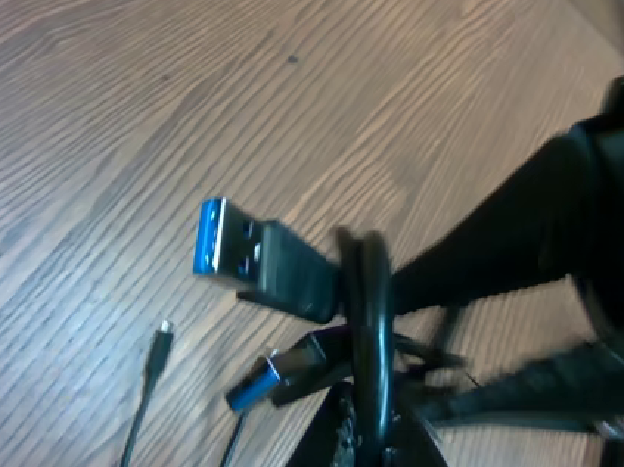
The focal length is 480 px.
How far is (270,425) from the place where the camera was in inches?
12.57

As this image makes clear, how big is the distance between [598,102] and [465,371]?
1.582 ft

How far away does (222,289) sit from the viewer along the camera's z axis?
340 millimetres

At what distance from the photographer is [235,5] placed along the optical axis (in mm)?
440

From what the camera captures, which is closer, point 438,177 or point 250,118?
point 250,118

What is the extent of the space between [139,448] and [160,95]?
246 millimetres

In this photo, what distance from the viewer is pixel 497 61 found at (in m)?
0.573

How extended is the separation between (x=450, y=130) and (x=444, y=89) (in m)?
0.053

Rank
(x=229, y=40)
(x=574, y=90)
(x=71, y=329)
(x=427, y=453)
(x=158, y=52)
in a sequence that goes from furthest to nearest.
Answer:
(x=574, y=90) > (x=229, y=40) > (x=158, y=52) > (x=71, y=329) > (x=427, y=453)

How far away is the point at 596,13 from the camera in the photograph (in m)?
0.705

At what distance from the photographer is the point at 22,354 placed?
28.7 centimetres

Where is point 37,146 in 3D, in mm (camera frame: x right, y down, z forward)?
(-174, -56, 332)

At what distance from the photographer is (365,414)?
7.9 cm

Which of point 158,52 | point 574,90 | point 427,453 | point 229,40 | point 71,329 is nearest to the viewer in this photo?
point 427,453

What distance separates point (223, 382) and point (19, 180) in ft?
0.583

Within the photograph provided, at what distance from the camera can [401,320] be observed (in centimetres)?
38.2

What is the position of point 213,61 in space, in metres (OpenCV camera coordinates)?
(-0.080, -0.142, 0.409)

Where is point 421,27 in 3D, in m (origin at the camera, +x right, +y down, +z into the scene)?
(0.125, -0.235, 0.536)

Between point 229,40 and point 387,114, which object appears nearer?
point 229,40

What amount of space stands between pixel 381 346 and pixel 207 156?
1.028ft

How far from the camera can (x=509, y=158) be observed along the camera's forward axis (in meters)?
0.513

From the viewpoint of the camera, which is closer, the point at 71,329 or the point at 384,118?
the point at 71,329

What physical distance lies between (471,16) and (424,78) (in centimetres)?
15.5
